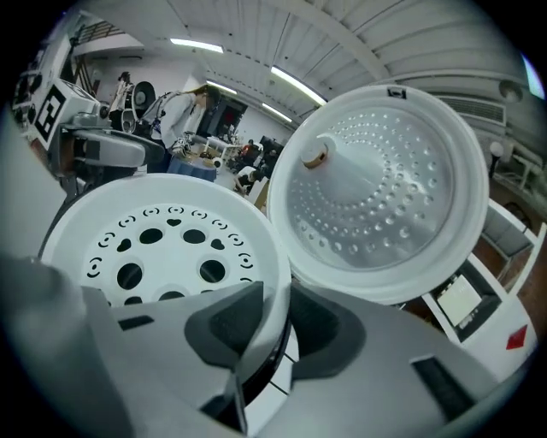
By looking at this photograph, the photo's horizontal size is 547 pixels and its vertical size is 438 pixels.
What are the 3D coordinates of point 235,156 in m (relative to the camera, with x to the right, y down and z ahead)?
(-1.454, -2.180, 4.108)

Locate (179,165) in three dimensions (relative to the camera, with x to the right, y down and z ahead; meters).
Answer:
(-0.963, -0.539, 1.048)

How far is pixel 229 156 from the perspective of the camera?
162.12 inches

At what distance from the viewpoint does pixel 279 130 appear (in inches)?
200.99

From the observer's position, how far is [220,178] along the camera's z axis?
3.172 meters

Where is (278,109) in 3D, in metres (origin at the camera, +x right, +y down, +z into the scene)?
(0.018, -3.872, 3.758)

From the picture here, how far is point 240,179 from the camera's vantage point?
2962mm

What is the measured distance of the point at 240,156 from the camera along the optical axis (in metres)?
4.079

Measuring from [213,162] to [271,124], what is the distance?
502.1 centimetres

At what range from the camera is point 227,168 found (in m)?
4.077

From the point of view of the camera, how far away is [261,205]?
2456mm

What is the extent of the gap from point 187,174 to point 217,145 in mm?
2575

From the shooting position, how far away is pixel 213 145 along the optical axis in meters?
3.002

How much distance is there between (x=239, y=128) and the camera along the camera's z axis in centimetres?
479.3
